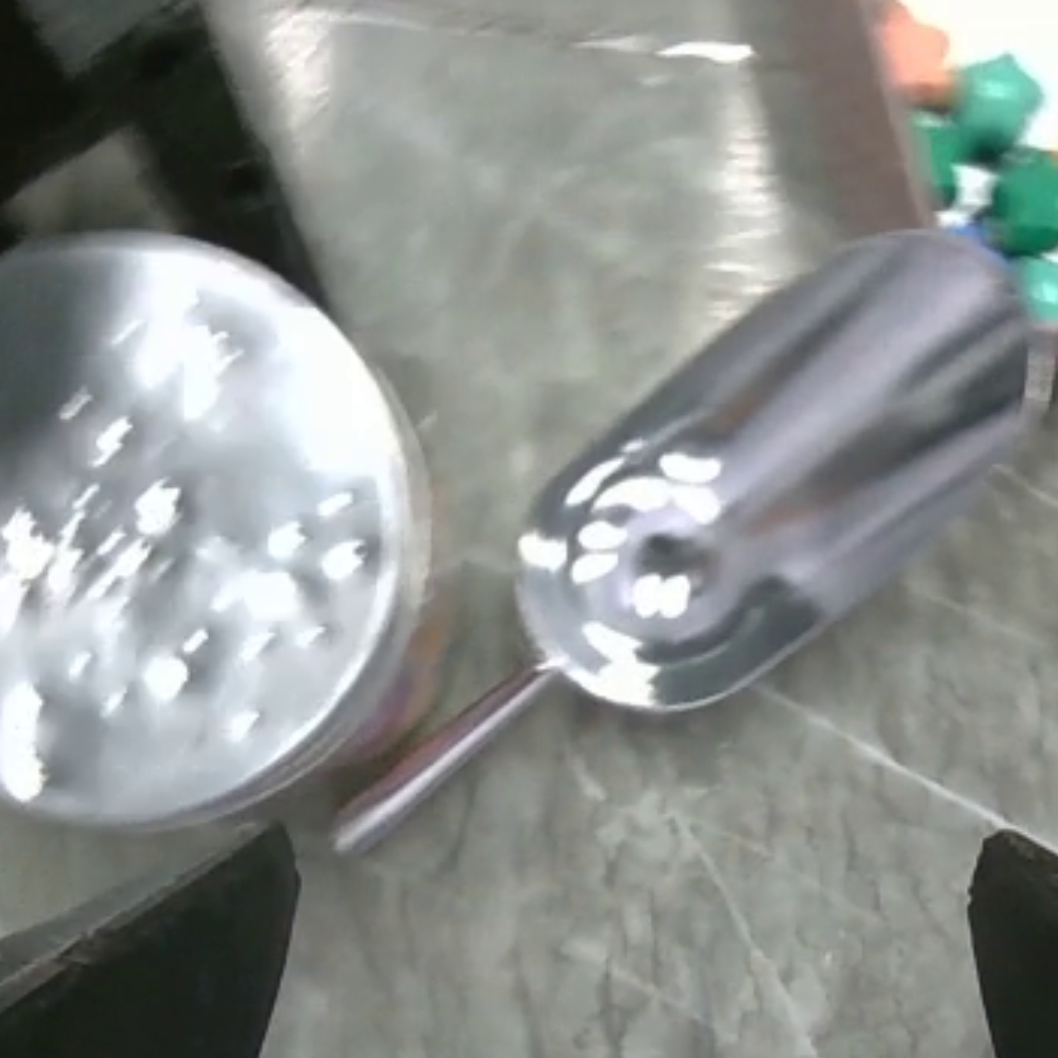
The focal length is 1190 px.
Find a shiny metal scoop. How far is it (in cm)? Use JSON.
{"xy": [779, 477], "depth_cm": 23.2}
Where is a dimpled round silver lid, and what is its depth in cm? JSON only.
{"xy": [116, 492], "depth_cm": 17.0}
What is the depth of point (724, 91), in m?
0.278
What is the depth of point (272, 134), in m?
0.269
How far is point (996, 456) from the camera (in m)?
0.238
